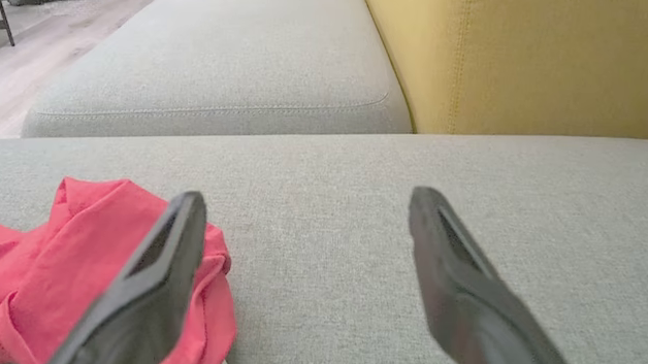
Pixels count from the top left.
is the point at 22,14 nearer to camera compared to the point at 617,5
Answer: No
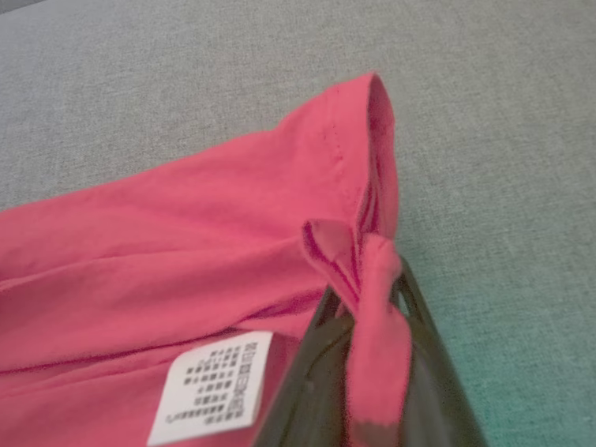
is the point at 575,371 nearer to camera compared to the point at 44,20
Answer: Yes
